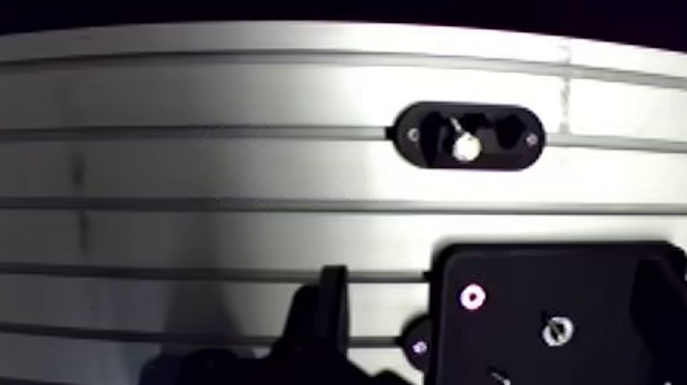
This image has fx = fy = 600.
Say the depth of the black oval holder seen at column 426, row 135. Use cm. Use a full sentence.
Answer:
Looking through the camera, the black oval holder seen at column 426, row 135 is about 39.0 cm away.
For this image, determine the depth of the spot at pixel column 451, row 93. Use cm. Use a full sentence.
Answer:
Along the camera's viewing axis, the spot at pixel column 451, row 93 is 39.5 cm out.
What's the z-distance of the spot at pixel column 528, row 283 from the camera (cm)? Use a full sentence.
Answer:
The range from the camera to the spot at pixel column 528, row 283 is 41.8 cm.
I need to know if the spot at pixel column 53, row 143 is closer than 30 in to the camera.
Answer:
yep
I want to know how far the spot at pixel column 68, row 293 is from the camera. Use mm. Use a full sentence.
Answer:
The spot at pixel column 68, row 293 appears at a camera distance of 409 mm.
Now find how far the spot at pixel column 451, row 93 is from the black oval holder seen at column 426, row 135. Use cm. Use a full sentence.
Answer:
Taking depth into account, the black oval holder seen at column 426, row 135 and the spot at pixel column 451, row 93 are 3.5 cm apart.
